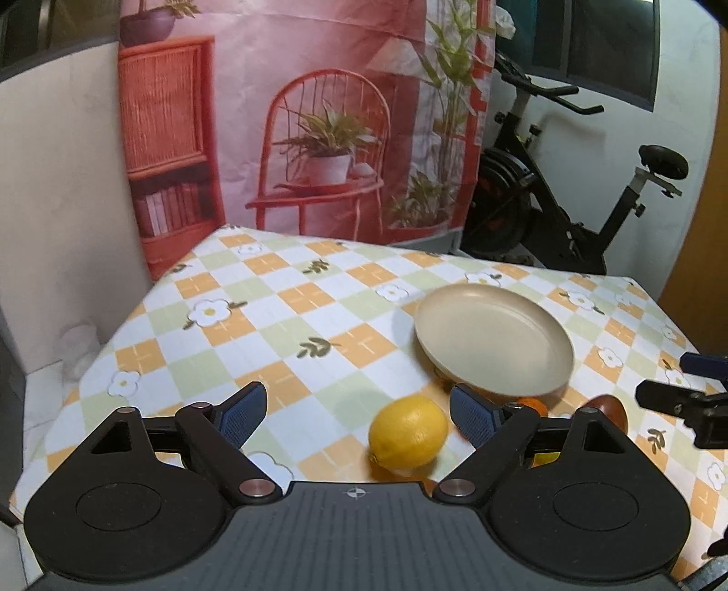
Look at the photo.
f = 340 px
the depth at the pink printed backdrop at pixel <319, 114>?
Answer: 30.7 inches
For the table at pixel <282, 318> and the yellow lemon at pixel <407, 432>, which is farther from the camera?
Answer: the table
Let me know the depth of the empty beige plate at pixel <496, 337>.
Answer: 15.1 inches
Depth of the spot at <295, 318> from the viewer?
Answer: 15.6 inches
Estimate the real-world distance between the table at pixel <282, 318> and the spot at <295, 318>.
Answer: 0.6 inches
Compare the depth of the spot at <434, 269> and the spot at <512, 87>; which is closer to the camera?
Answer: the spot at <434, 269>
